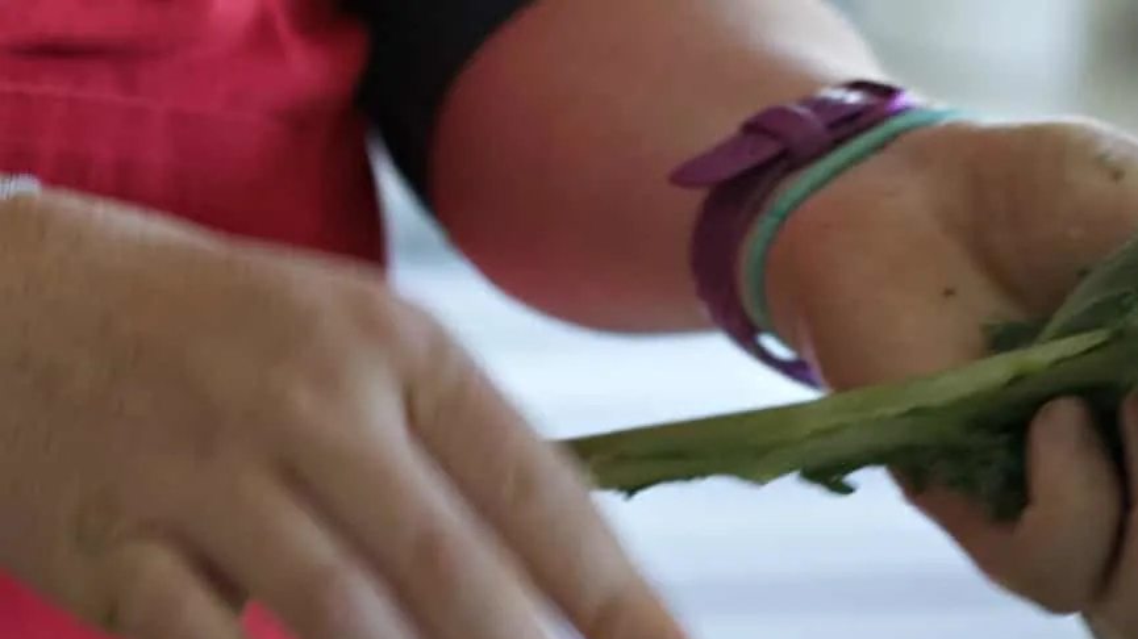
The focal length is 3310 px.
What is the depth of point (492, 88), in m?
0.849
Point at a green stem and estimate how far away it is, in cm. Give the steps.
Position in the image: (855, 422)
Edge pixels: (591, 473), (1122, 366)
Apparent size = √((1122 − 591)² + (473 − 366)²) = 542 px
Real size ≈ 10.5 cm
Depth = focal length × real size / apparent size = 3310 × 10.5 / 542 = 64.1 cm
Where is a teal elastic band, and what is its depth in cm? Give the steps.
Position in the image: (809, 189)
Edge pixels: (741, 296), (921, 107)
Apparent size = √((921 − 741)² + (296 − 107)²) = 261 px
Real size ≈ 6.0 cm
Depth = focal length × real size / apparent size = 3310 × 6.0 / 261 = 76.1 cm
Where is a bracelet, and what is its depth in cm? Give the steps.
Position in the image: (762, 175)
Edge pixels: (705, 308), (858, 82)
Apparent size = √((858 − 705)² + (308 − 82)²) = 273 px
Real size ≈ 6.3 cm
Depth = focal length × real size / apparent size = 3310 × 6.3 / 273 = 76.4 cm
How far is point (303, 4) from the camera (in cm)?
84.6
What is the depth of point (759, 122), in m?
0.768
